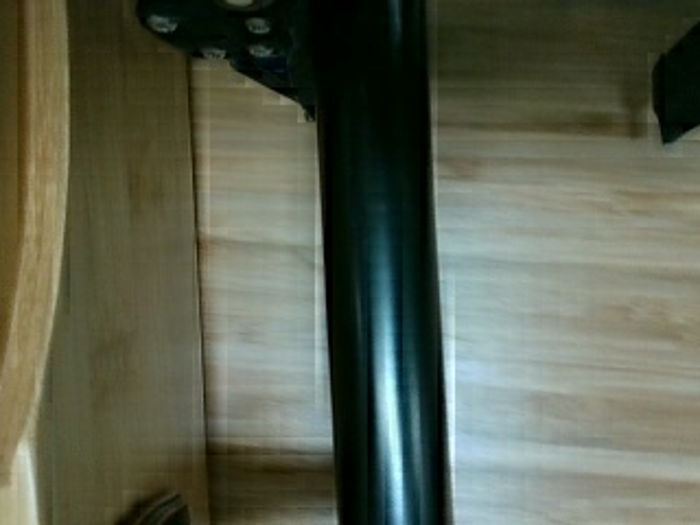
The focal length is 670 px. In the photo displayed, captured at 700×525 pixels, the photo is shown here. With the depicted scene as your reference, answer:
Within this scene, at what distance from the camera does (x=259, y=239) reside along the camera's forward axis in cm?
19.5

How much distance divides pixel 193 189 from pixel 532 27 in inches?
4.23

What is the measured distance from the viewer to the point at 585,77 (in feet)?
0.636

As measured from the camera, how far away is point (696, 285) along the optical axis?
193mm

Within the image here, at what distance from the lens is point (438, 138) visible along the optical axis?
0.196 metres

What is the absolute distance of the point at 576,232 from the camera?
7.65 inches

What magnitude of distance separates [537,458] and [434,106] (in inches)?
4.16

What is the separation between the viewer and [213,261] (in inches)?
7.69

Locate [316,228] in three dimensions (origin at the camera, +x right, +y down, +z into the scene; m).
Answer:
(-0.010, -0.010, 0.194)

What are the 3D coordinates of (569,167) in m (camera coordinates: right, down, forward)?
(0.063, -0.027, 0.194)

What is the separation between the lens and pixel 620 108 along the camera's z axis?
0.194 m

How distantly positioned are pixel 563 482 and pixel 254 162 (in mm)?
127

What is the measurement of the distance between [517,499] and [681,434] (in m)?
0.050

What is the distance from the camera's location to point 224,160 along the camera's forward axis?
0.640 feet

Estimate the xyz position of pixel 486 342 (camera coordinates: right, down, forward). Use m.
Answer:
(0.039, 0.023, 0.195)

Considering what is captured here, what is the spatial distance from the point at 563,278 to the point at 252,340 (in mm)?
91

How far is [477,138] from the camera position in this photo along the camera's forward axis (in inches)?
7.68

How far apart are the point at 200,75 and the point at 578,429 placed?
149mm
